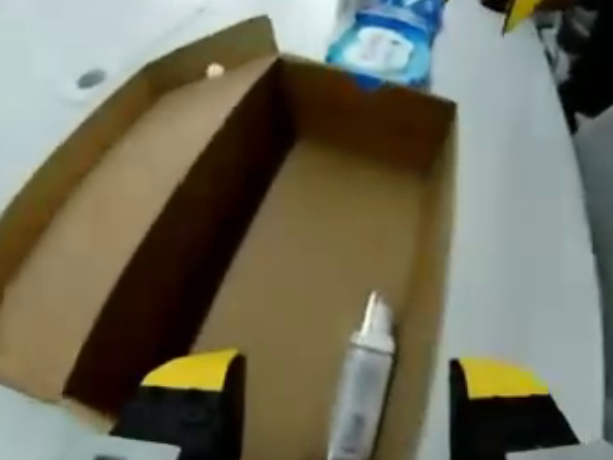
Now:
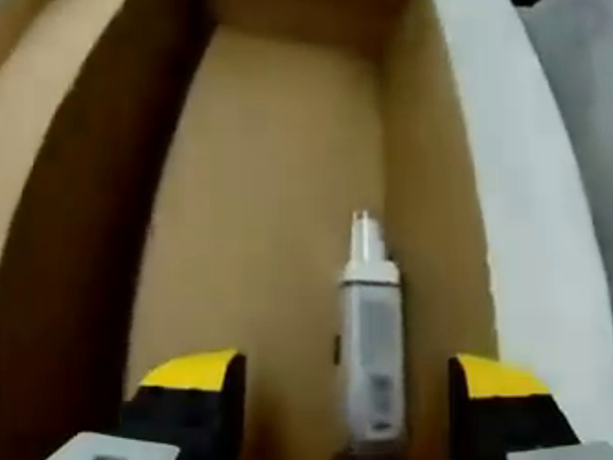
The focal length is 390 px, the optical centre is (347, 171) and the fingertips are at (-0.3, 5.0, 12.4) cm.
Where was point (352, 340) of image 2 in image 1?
[347, 387]
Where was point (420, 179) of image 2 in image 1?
[422, 276]
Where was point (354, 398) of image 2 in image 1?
[337, 427]
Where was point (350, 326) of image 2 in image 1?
[348, 377]
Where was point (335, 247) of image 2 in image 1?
[354, 317]
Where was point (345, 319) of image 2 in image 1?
[345, 370]
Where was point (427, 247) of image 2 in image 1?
[420, 331]
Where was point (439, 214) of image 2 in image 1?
[424, 303]
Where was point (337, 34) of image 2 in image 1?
[392, 153]
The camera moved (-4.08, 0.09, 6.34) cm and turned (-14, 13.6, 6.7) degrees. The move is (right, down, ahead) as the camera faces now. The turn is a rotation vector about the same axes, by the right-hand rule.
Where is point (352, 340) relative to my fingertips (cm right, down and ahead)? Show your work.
Same point in image 1: (347, 387)
Lens distortion: noticeable, but triangulation still works here
Without the rotation = (347, 387) rotated by (14, -13.6, -6.7) degrees = (275, 282)
Parallax in x = 275 - 352 = -77 px
Pixels from centre = 275 - 347 = -72 px
Depth = (focal length * move right - pixels from centre * move ahead) / parallax = (390 * (-4.08) - (-72) * 6.34) / (-77) = (-1591.2 - (-456.48)) / (-77) = -1134.72 / (-77) = 14.7 cm
Right of the camera ≈ 0.2 cm
Down from the camera ≈ 6.9 cm
From the fingertips = (right, down, depth) - fingertips = (0.2, 6.9, 14.7) - (-0.3, 5.0, 12.4) = (0.5, 1.9, 2.3) cm
Would closing now pinch that exact spot? no
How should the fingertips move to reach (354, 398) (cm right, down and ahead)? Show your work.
Same point in image 1: (337, 427)
Lens distortion: noticeable, but triangulation still works here
Without the rotation = (337, 427) rotated by (14, -13.6, -6.7) degrees = (271, 316)
Parallax in x = 271 - 354 = -83 px
Pixels from centre = 271 - 347 = -76 px
Depth = (focal length * move right - pixels from centre * move ahead) / parallax = (390 * (-4.08) - (-76) * 6.34) / (-83) = (-1591.2 - (-481.84)) / (-83) = -1109.36 / (-83) = 13.4 cm
Right of the camera ≈ 0.3 cm
Down from the camera ≈ 8.9 cm
From the fingertips = (right, down, depth) - fingertips = (0.3, 8.9, 13.4) - (-0.3, 5.0, 12.4) = (0.6, 3.9, 1.0) cm
Would closing now pinch that exact spot? no
